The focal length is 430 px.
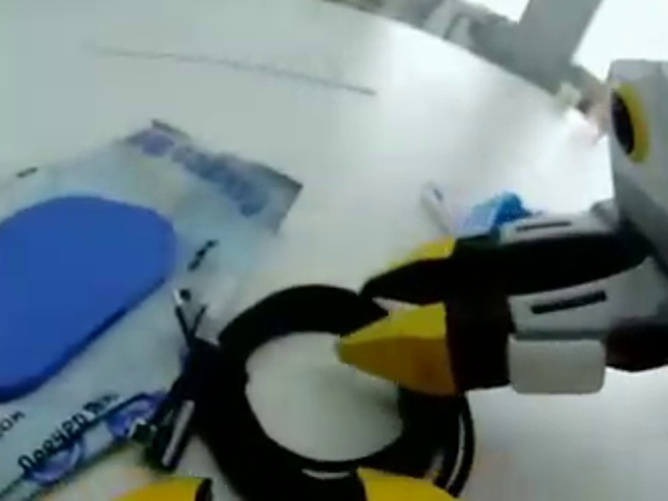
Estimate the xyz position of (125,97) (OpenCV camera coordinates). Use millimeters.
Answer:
(-147, -116, 272)

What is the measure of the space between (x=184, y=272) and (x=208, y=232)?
0.025 meters

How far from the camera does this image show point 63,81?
0.265 meters

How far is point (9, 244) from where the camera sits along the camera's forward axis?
0.445ft

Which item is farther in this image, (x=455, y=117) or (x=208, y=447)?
(x=455, y=117)

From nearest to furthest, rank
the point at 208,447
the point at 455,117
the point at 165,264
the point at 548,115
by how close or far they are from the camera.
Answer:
1. the point at 208,447
2. the point at 165,264
3. the point at 455,117
4. the point at 548,115

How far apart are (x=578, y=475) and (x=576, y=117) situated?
4.082 ft

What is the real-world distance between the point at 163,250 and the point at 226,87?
0.704ft

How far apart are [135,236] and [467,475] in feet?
0.550

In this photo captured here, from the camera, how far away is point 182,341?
14.7 cm

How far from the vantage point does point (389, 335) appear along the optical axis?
0.145 meters

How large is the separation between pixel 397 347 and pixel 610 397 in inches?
8.01

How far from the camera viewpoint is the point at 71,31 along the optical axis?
1.144 feet

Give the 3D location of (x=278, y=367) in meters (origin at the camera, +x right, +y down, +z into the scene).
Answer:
(-0.021, 0.046, 0.162)

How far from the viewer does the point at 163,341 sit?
0.473 ft

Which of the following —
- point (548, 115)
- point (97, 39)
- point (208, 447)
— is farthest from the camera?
point (548, 115)

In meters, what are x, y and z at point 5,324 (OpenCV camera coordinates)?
(-0.113, 0.023, 0.114)

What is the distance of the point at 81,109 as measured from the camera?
0.244 meters

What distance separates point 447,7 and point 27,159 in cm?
299.2

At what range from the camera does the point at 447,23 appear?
8.450 ft

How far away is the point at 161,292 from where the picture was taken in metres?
0.158

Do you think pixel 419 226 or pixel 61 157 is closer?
pixel 61 157

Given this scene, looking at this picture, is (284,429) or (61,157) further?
(61,157)
